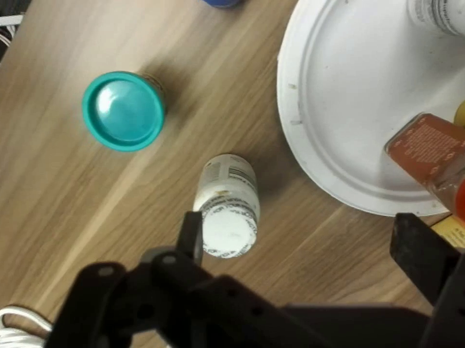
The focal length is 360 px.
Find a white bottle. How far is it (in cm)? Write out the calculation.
Location: (226, 202)
Opposite edges: (195, 210), (258, 201)
Size in the image = √((258 - 195)² + (210 - 201)²) = 64 px
Physical size ≈ 4.2 cm
Depth = focal length × physical size / size in the image = 360 × 4.2 / 64 = 23.6 cm
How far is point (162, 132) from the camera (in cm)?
28.3
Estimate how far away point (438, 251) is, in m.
0.126
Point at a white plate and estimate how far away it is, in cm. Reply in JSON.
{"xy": [371, 70], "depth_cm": 26.0}
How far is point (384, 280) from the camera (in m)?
0.339
